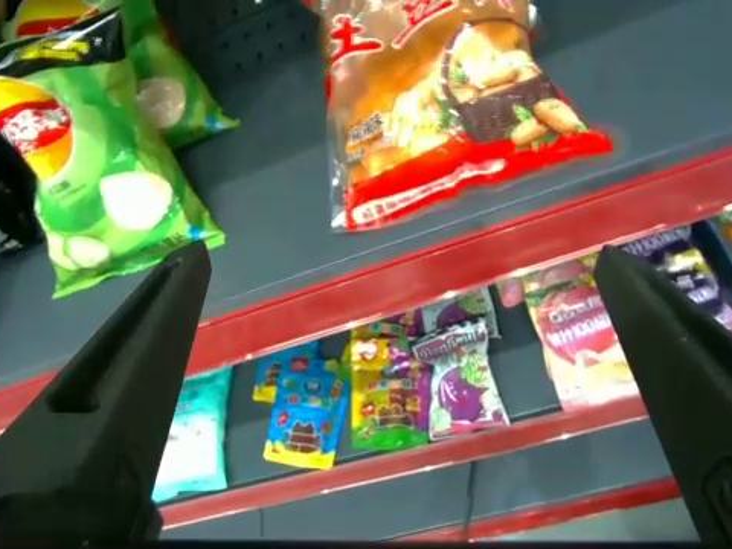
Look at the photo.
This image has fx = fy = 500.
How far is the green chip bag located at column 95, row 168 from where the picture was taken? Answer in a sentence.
The distance from the camera to the green chip bag located at column 95, row 168 is 14.8 inches.
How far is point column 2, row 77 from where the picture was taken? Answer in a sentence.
The distance from the camera to point column 2, row 77 is 14.2 inches.
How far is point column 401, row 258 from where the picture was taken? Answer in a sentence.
The distance from the camera to point column 401, row 258 is 13.0 inches.
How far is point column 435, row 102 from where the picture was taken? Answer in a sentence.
The distance from the camera to point column 435, row 102 is 12.5 inches.
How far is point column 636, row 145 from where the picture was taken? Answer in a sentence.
The distance from the camera to point column 636, row 145 is 12.3 inches.
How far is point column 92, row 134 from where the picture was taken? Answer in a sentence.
The distance from the camera to point column 92, row 134 is 14.6 inches.
